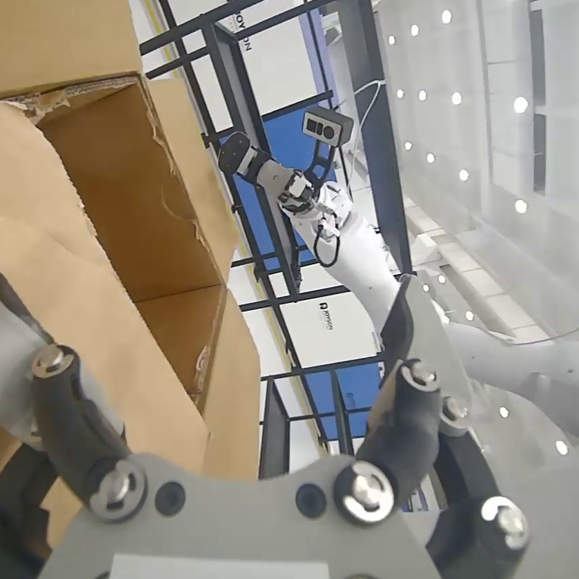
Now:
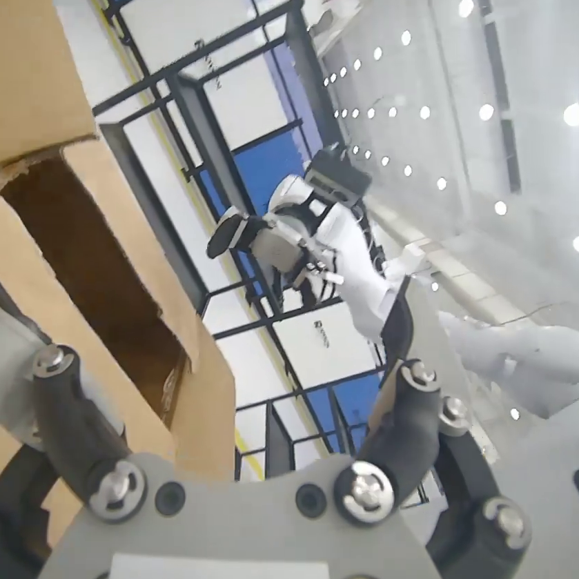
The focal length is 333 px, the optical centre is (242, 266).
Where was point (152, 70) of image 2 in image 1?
[179, 22]
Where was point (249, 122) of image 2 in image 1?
[280, 88]
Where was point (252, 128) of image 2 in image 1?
[282, 95]
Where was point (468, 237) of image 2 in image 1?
[483, 233]
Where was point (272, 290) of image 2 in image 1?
[291, 268]
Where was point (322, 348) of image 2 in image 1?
[325, 330]
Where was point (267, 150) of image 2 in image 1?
[295, 120]
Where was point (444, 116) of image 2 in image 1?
[475, 104]
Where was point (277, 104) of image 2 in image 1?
[309, 72]
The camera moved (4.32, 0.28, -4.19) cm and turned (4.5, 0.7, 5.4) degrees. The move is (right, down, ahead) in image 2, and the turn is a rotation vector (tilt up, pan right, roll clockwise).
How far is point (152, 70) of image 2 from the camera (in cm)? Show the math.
Same point in image 1: (179, 22)
Lens distortion: too large to triangulate
Estimated depth ≈ 274.0 cm
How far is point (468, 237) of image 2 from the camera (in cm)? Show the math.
Same point in image 1: (483, 233)
Lens distortion: too large to triangulate
Estimated depth ≈ 493.7 cm
